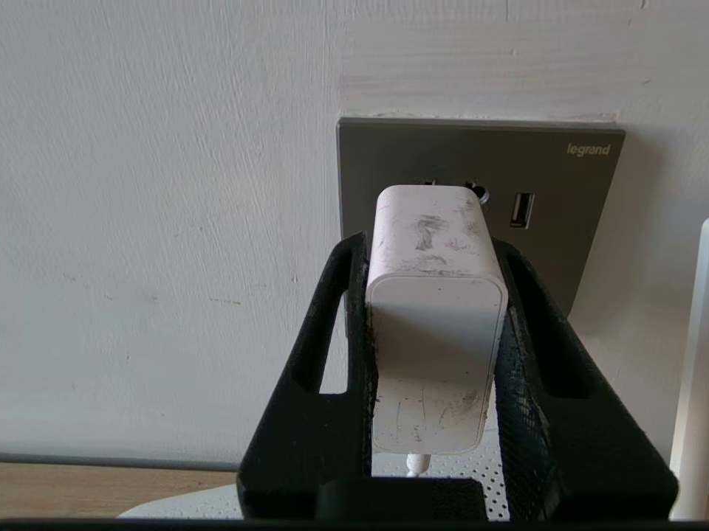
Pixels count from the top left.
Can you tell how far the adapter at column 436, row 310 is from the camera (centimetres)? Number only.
9.6
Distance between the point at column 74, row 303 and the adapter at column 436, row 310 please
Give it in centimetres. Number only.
17.9
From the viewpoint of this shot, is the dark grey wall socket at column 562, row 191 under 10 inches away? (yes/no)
Yes
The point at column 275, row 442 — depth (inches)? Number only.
2.7
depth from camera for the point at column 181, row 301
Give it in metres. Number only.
0.206
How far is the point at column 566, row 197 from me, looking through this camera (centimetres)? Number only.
15.3
